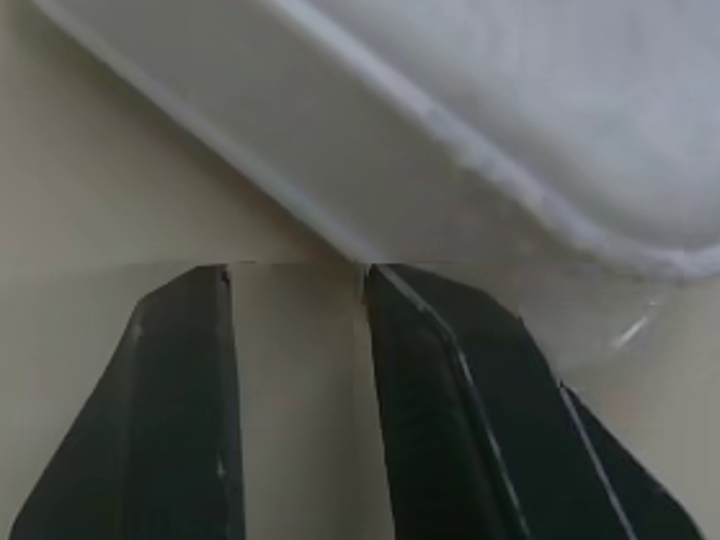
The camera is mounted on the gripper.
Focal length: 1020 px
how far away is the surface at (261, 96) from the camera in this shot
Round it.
0.10 m
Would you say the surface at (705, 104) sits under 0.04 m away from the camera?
no
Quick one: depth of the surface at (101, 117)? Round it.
0.11 m
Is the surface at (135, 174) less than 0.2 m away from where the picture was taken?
yes
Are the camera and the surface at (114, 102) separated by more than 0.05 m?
yes
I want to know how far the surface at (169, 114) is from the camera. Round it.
0.11 m
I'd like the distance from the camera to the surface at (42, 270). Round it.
0.10 m
